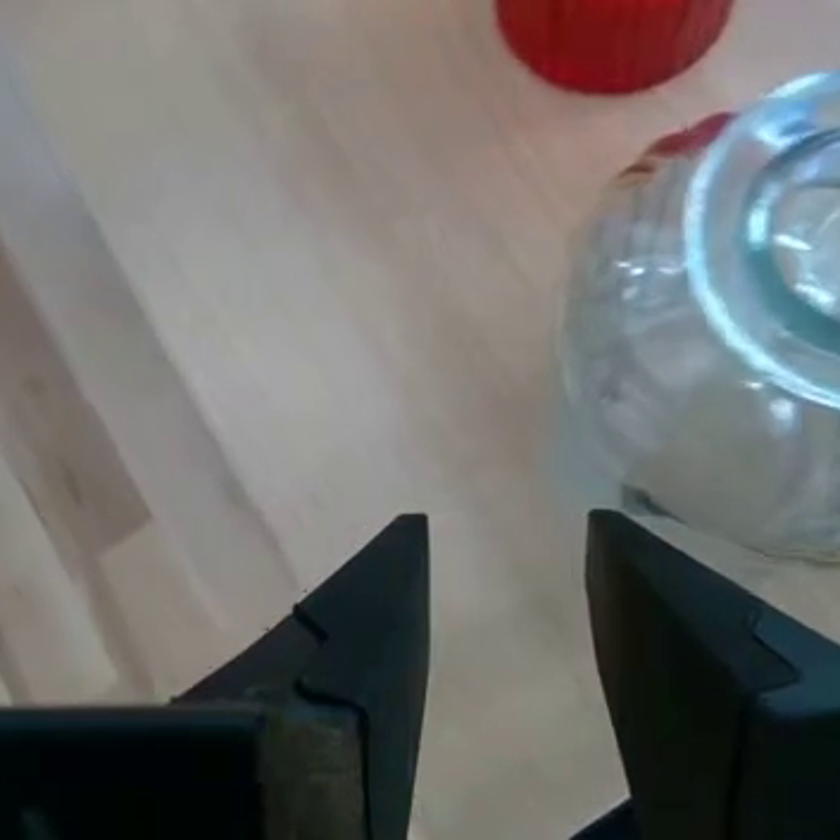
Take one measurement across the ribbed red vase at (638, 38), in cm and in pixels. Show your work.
Physical size: about 5.0 cm
Edge pixels: (505, 38), (717, 38)
Size in the image = 717 - 505 = 212 px
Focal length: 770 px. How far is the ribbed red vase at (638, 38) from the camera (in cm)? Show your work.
Depth = focal length * physical size / size in the image = 770 * 5.0 / 212 = 18.2 cm
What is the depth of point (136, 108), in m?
0.20
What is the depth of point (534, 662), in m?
0.16
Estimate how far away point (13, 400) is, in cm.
35.0
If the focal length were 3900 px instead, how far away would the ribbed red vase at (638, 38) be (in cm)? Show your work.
Depth = focal length * physical size / size in the image = 3900 * 5.0 / 212 = 92.0 cm
